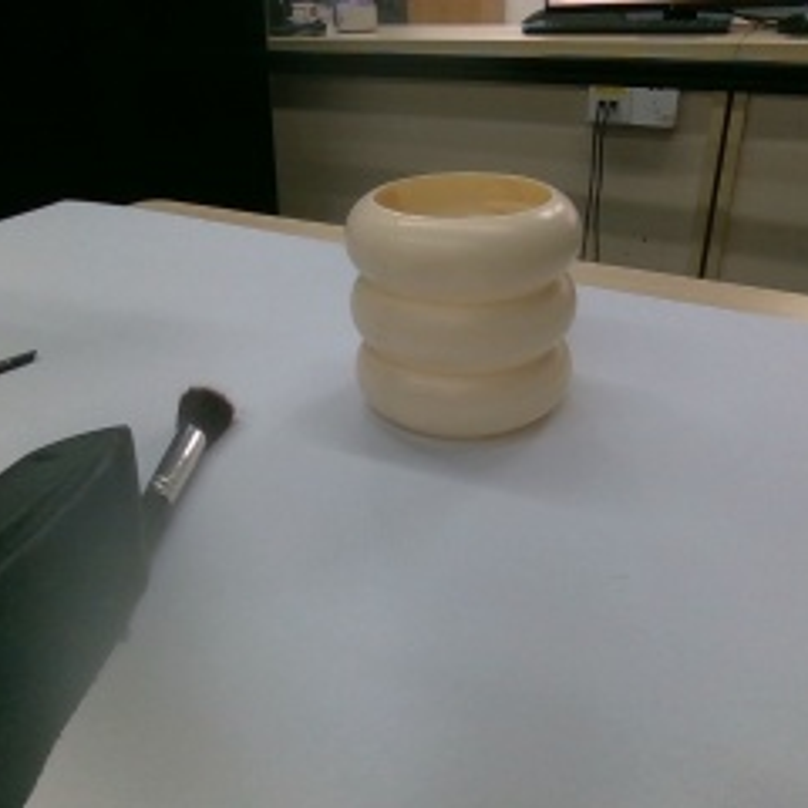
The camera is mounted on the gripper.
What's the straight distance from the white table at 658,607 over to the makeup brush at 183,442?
Roughly 20.1 cm.

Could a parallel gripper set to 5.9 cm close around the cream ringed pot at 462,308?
No.

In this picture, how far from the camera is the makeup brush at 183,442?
It's roughly 31.3 cm from the lens.

